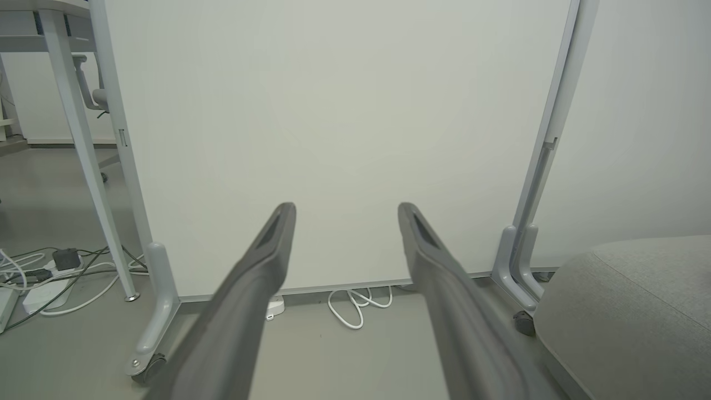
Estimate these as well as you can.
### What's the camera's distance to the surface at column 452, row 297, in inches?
2.6 in.

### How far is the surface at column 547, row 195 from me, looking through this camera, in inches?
31.2 in.

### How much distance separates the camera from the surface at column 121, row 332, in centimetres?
68.3 cm.

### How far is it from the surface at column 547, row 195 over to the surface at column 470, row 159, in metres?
0.300 m.

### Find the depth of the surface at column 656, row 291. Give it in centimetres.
40.1 cm.

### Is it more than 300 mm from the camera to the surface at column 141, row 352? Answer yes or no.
Yes.

